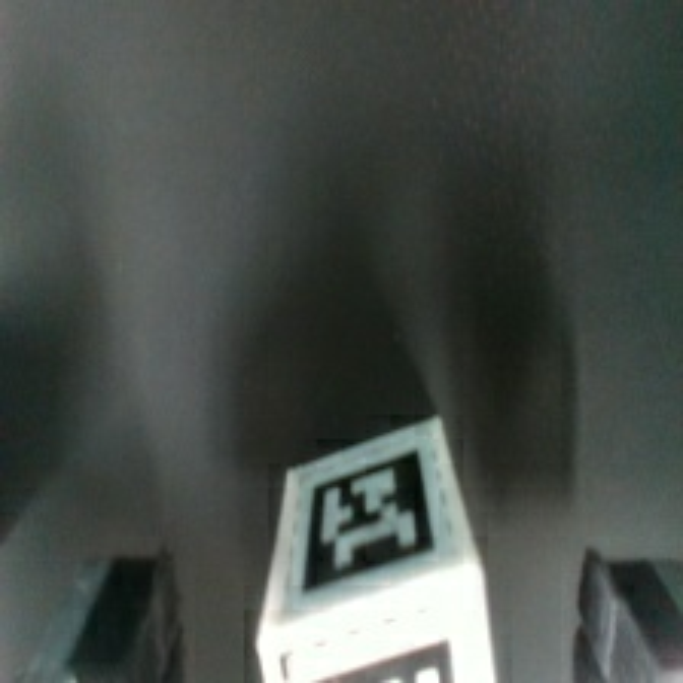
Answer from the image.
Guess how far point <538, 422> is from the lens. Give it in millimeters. ~92 millimeters.
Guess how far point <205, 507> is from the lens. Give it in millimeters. ~96 millimeters.
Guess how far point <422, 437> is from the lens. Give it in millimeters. ~88 millimeters.
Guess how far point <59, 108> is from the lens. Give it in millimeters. ~85 millimeters.
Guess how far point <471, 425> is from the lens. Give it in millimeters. ~92 millimeters.
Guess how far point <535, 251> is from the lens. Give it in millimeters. ~87 millimeters.
